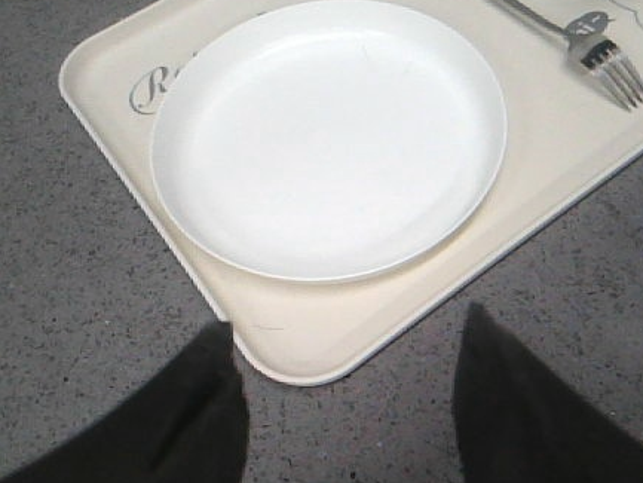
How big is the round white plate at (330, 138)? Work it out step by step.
Physical size ~ 18.2 cm
Opposite edges: (153, 140), (505, 140)
Size in pixels = 505 - 153 = 352 px
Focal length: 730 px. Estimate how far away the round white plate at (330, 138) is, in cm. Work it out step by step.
Depth = focal length * physical size / size in pixels = 730 * 18.2 / 352 = 37.7 cm
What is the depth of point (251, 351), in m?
0.32
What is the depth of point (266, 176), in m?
0.38
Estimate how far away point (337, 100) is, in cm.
40.3
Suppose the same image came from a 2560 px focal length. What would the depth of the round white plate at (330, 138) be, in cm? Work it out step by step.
Depth = focal length * physical size / size in pixels = 2560 * 18.2 / 352 = 132.4 cm
